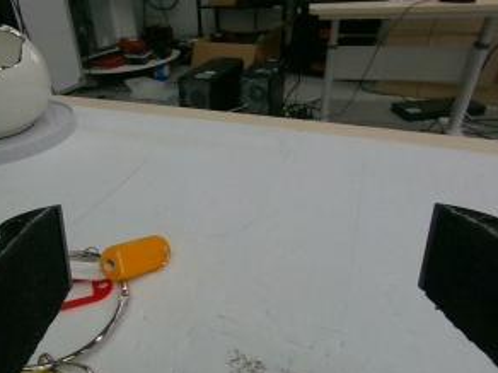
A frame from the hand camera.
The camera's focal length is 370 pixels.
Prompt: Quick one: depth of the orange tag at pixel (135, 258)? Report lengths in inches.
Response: 9.1 in

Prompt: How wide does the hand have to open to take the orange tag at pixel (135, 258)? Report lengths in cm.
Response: 2.0 cm

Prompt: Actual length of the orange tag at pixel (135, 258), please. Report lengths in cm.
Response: 4.5 cm

